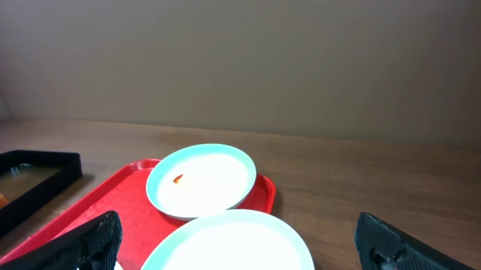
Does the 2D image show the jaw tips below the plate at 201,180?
yes

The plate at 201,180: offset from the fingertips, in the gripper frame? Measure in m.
0.068 left, 0.182 down, 0.285 forward

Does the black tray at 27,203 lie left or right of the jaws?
left

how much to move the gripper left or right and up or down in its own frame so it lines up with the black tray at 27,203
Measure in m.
0.322 left, 0.178 down

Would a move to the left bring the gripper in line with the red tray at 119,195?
yes

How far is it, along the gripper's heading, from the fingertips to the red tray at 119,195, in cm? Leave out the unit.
26.2

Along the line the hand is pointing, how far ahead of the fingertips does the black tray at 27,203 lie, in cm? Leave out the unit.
21.6

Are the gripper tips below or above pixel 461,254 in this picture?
above

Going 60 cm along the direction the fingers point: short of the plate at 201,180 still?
no

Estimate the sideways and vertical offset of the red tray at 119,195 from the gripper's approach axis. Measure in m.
0.207 left, 0.198 down

